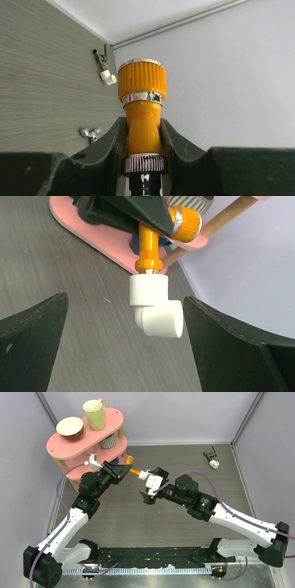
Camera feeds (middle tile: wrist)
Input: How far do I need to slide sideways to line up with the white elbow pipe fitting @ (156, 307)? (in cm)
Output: right by 2.8
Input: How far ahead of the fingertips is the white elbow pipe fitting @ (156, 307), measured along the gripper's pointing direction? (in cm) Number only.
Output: 1.4
